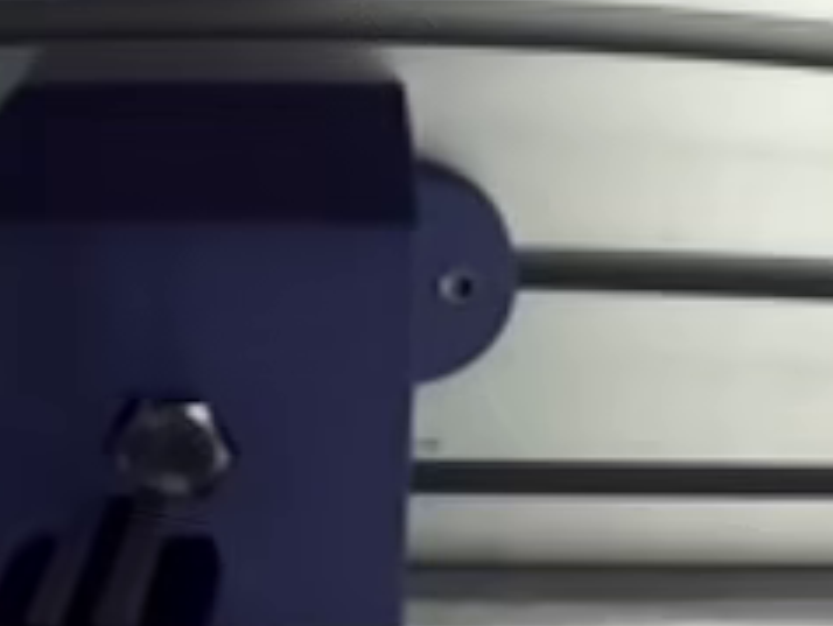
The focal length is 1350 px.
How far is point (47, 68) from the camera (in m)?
0.245
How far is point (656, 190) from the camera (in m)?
0.257
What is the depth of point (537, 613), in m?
0.302
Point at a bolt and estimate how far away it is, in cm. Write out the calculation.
Position in the image: (173, 449)
Edges: (113, 449), (232, 449)
Span in the image = 232 - 113 = 119 px
Actual span ≈ 1.8 cm
Distance = focal length * actual span / span in the image = 1350 * 1.8 / 119 = 20.4 cm
